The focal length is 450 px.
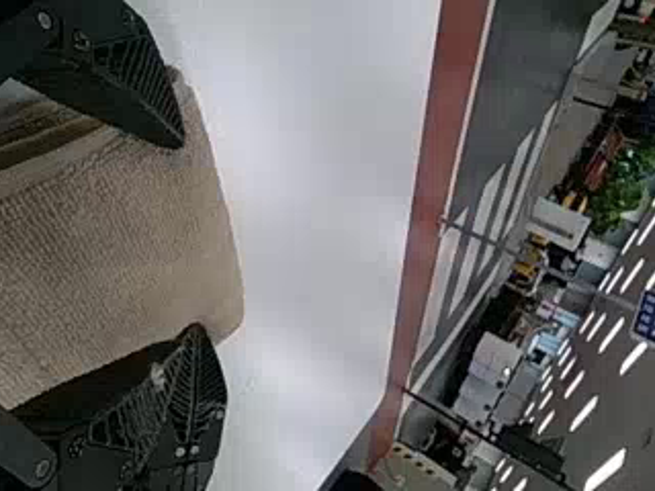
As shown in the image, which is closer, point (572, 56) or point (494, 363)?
point (572, 56)

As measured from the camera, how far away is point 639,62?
7.675 meters

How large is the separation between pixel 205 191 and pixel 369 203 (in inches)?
9.64

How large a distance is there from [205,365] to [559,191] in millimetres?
9365

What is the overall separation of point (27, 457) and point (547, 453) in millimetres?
5430

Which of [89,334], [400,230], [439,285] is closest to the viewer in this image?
[89,334]

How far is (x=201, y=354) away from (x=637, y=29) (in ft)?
29.561

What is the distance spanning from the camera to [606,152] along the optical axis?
8585 mm

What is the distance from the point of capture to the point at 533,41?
3.527 metres

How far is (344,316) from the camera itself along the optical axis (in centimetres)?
53.7

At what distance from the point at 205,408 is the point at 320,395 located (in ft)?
1.131

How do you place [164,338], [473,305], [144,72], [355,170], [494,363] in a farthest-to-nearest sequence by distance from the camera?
[494,363] > [473,305] > [355,170] > [164,338] > [144,72]

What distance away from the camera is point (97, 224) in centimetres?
19.5

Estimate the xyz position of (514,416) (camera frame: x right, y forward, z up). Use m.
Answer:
(3.830, 8.835, -3.501)

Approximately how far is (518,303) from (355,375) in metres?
8.775

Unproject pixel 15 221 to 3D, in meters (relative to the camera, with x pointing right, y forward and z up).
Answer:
(-0.115, 0.169, 0.009)

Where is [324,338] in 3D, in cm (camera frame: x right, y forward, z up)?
(-0.3, 51.5, -10.8)

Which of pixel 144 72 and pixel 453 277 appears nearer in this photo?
pixel 144 72

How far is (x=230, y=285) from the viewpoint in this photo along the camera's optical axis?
288 mm

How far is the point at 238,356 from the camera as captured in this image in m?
0.378

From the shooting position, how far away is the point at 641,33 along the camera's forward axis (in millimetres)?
6806

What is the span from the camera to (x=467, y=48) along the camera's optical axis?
2568 millimetres

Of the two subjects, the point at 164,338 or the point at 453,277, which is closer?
the point at 164,338
